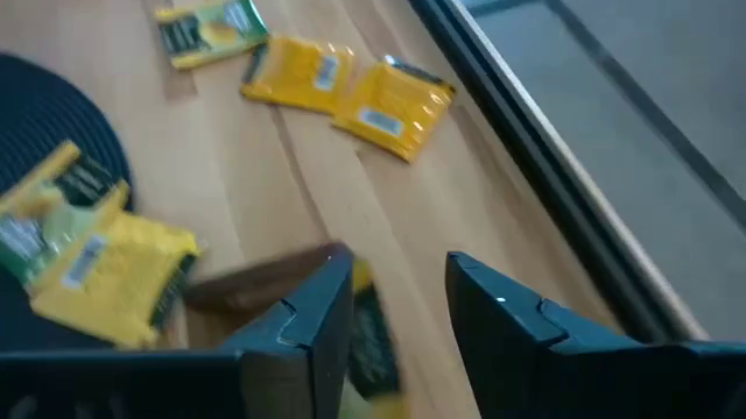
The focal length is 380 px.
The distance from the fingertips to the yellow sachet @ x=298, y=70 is 21.6 centimeters.
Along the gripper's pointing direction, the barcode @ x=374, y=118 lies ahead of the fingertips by 17.0 centimeters.
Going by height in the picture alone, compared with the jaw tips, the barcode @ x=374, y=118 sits higher.
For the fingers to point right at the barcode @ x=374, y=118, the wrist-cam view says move up.
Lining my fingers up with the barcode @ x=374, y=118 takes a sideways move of 0.8 centimeters to the left.
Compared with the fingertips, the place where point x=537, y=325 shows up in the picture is lower.
